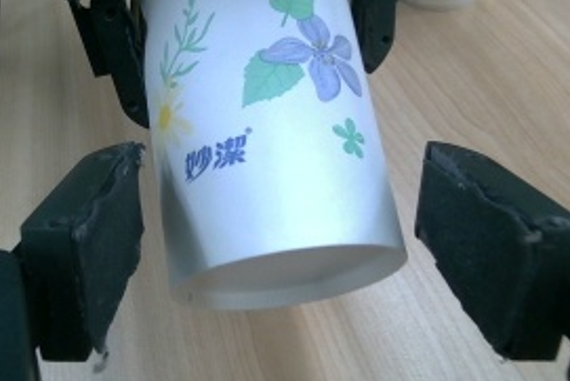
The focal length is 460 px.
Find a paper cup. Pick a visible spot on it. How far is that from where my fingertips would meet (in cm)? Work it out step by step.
Where the fingertips would meet: pixel (279, 175), depth ≈ 11.2 cm
Paper cup: pixel (282, 234), depth ≈ 6.9 cm
Ahead = object depth - fingertip depth = 6.9 - 11.2 = -4.3 cm
Right of the fingertips ≈ -0.3 cm
Down from the fingertips ≈ 0.6 cm
Total distance = √(ahead² + right² + down²) = √((-4.3)² + (-0.3)² + 0.6²) = 4.4 cm
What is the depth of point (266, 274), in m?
0.08
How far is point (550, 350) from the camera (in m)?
0.07
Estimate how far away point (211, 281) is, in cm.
7.7
